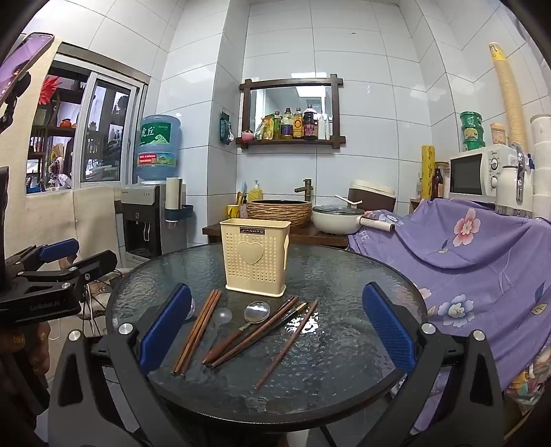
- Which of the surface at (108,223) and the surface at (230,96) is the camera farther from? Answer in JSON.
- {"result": "surface at (230,96)"}
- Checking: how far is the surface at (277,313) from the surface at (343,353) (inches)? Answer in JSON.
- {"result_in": 5.8}
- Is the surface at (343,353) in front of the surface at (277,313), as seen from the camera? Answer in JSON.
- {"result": true}
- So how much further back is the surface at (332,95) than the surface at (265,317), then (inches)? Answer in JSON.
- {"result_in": 36.9}
